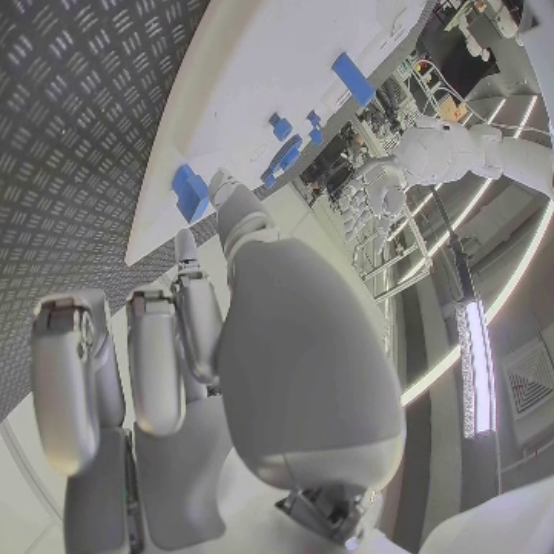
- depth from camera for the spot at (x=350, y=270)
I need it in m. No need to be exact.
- 1.39 m
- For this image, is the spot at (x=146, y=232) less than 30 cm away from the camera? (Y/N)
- Y
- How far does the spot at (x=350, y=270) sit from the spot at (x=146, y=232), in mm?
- 1394 mm
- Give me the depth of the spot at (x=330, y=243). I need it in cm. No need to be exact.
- 137 cm
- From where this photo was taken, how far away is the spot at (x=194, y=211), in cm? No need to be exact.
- 12 cm
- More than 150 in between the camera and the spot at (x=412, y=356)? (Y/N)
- N
